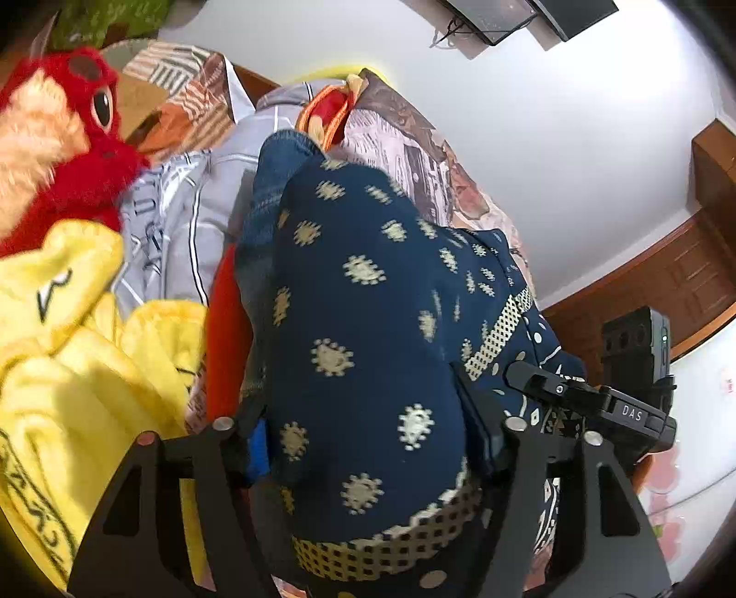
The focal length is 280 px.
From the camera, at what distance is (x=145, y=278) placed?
187 mm

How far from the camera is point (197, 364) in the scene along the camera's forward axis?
175mm

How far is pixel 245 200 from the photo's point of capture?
23.4 centimetres

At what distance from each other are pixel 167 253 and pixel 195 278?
0.147 feet

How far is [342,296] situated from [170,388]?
15.8 centimetres

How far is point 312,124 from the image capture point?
0.281 meters

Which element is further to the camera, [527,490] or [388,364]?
[388,364]

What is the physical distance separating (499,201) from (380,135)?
1.322 meters

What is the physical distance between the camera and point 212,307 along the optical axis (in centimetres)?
19.6

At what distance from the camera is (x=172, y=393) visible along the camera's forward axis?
5.89 inches

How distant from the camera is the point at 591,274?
1.741 metres

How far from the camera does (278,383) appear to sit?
8.1cm

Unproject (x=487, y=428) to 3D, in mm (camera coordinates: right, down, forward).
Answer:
(34, 38, 70)

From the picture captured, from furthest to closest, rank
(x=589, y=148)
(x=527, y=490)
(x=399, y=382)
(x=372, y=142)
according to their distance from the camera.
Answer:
(x=589, y=148) > (x=372, y=142) > (x=399, y=382) > (x=527, y=490)

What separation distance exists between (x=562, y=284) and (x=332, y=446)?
7.995ft

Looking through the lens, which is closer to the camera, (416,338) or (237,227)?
(416,338)

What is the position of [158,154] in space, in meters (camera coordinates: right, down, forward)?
(-0.351, -0.236, 0.328)

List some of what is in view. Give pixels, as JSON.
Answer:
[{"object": "yellow fleece", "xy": [78, 350]}, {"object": "red plush toy", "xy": [69, 124]}, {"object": "checked cream band", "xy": [391, 543]}]
